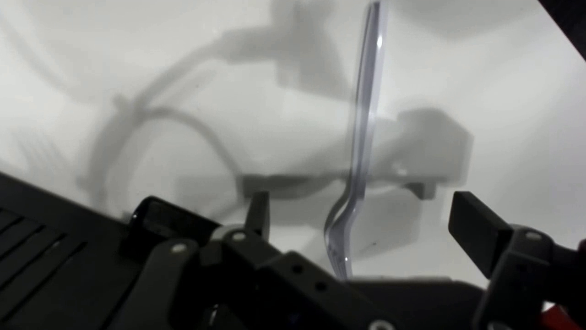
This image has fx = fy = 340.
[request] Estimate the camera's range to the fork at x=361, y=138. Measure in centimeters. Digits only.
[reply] 17.5
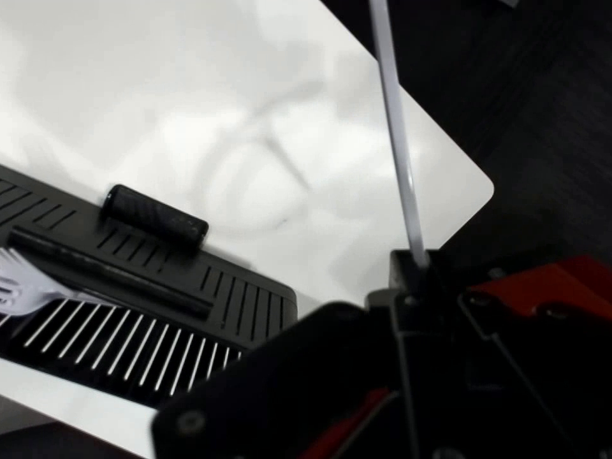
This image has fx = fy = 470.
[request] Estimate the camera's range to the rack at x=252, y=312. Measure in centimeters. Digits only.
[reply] 32.1
